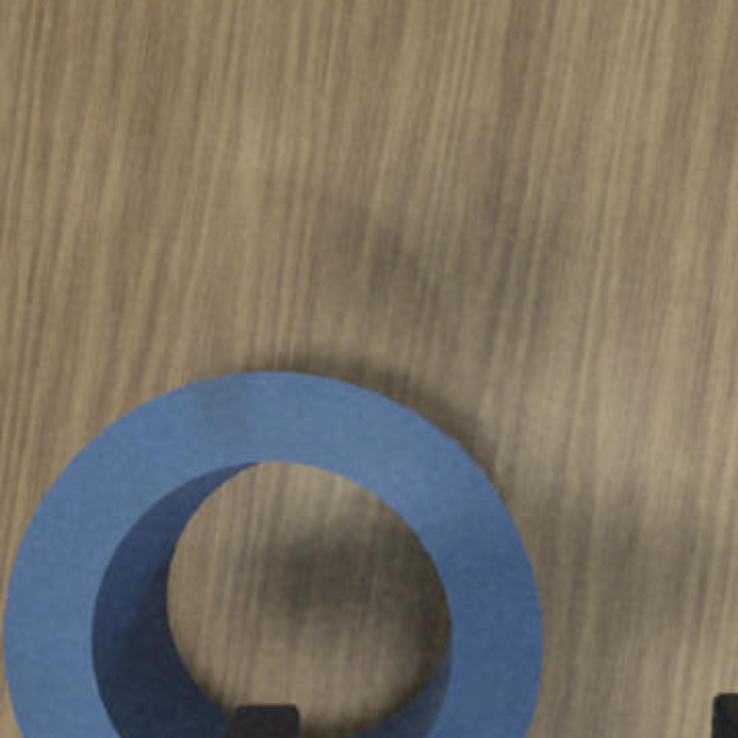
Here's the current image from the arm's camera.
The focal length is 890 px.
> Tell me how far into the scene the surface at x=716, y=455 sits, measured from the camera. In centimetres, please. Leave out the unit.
22.2
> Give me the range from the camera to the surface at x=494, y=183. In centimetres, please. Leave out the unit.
23.3
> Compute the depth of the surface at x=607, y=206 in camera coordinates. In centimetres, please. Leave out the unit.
22.9
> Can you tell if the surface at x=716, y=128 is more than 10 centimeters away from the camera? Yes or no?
yes
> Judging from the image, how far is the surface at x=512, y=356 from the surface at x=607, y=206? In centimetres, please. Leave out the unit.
4.6
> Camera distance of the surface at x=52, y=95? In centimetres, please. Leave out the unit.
24.7
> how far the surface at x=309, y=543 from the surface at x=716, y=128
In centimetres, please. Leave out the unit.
15.0
